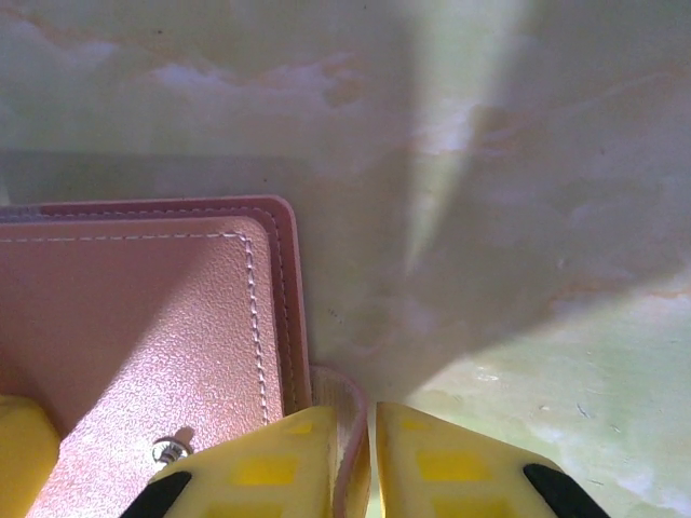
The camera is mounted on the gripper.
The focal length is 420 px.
Q1. depth from camera for the thin brown strap seen at (x=348, y=400)
A1. ~99 millimeters

Q2. How far does the spot at pixel (x=529, y=295) lie from the point of view of this shot?
A2. ~90 millimeters

Q3. the camera and the card holder seen at (x=139, y=313) more than 200 millimeters apart? Reply YES or NO.
A3. NO

Q4. How far off is the spot at pixel (x=433, y=262) from the card holder seen at (x=139, y=313)?
A4. ~60 millimeters

Q5. What is the distance between the camera and the spot at pixel (x=433, y=262)?
A5. ~90 millimeters

Q6. The spot at pixel (x=623, y=199) is how far from the camera?
A6. ~82 millimeters

Q7. From this vantage point, how far off is the spot at pixel (x=77, y=454)?
A7. ~93 millimeters

